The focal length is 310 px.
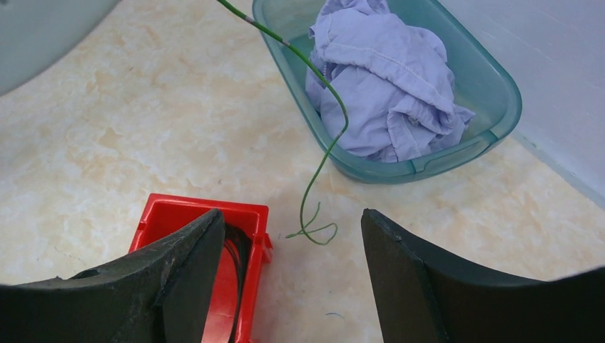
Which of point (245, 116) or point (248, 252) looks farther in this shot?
point (245, 116)

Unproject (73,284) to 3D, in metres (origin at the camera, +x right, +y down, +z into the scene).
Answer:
(-0.047, 0.022, 0.062)

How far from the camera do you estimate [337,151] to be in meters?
0.318

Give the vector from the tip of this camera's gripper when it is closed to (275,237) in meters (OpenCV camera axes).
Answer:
(-0.028, 0.054, 0.212)

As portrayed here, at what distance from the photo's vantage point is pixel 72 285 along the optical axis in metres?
0.061

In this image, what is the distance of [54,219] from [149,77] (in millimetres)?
242

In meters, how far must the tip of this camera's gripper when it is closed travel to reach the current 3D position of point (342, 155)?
0.177

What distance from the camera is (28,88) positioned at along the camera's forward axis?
474 mm

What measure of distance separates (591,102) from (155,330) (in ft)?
1.614

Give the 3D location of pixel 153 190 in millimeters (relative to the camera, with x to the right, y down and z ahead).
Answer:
(-191, 21, 391)

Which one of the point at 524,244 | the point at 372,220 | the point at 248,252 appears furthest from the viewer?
the point at 524,244

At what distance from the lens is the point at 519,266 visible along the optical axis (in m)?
0.344

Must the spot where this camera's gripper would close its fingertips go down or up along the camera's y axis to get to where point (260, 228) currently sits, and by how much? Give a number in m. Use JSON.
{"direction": "down", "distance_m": 0.030}

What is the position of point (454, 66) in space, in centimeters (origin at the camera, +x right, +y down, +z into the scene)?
(20.9, -14.7, 42.1)

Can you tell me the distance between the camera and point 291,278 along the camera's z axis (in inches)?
13.38

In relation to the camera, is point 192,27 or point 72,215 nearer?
point 72,215

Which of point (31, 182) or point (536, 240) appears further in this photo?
point (31, 182)

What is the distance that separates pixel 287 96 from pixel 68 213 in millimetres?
324

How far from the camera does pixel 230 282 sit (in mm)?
334

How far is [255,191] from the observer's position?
1.279ft

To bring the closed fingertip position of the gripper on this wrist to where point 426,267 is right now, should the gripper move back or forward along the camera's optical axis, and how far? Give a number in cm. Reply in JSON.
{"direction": "back", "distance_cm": 7.0}

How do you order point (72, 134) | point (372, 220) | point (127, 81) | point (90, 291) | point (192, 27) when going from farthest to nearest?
point (192, 27), point (127, 81), point (72, 134), point (372, 220), point (90, 291)

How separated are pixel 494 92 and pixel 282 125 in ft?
0.897

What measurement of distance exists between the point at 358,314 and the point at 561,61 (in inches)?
15.01

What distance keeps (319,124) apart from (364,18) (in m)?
0.174

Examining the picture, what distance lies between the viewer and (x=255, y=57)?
502 mm

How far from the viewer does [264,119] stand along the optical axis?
442mm
